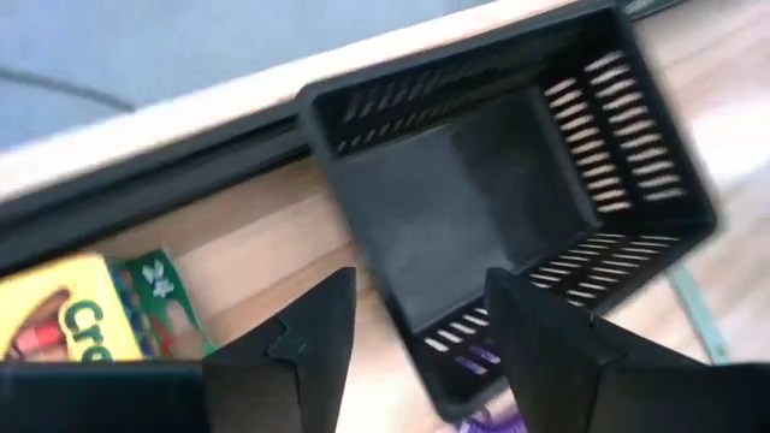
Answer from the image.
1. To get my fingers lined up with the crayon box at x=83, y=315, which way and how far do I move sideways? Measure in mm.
left: 97 millimeters
